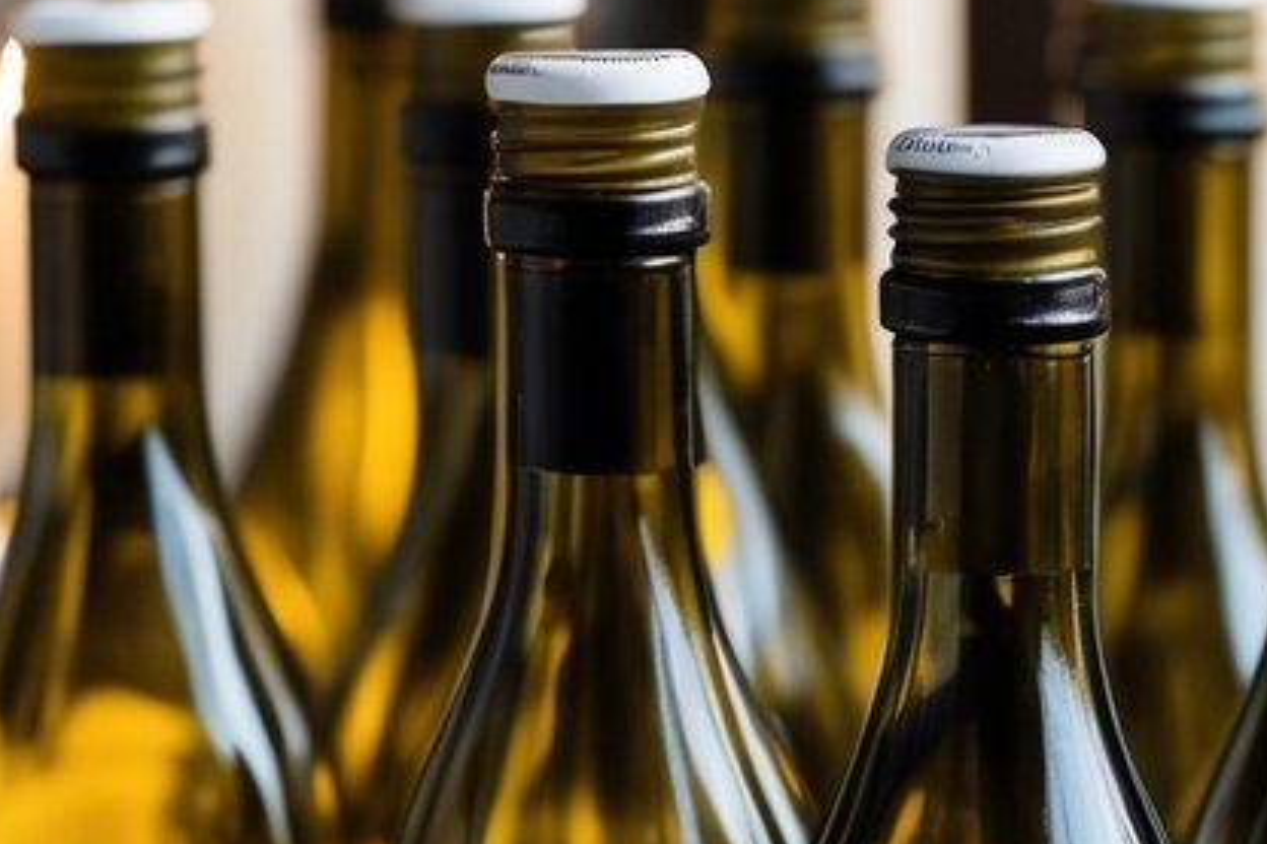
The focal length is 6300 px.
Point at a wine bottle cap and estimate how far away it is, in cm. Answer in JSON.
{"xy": [595, 138], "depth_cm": 105.1}
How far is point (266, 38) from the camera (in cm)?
150.6
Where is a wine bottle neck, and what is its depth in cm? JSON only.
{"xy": [117, 294], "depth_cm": 117.7}
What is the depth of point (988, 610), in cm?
108.3
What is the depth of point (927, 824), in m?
1.098
